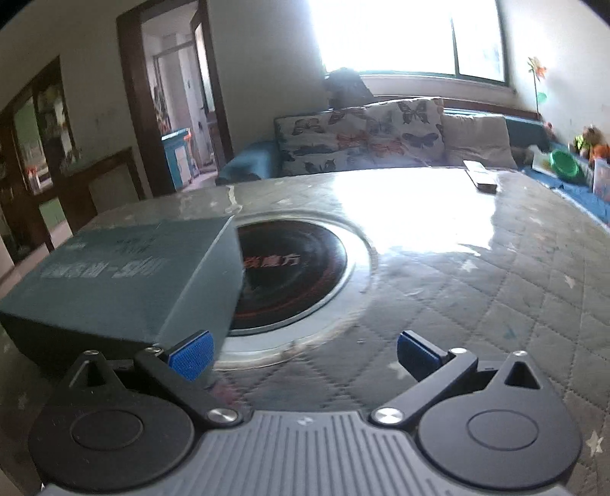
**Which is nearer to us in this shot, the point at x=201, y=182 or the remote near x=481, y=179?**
The remote near x=481, y=179, I think.

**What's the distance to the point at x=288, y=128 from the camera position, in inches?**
Depth: 69.2 inches.

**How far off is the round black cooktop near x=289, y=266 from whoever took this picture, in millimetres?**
Around 341 millimetres.

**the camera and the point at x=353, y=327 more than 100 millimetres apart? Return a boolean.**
True

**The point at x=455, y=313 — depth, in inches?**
Close to 9.3 inches.

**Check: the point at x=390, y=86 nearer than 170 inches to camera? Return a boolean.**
True

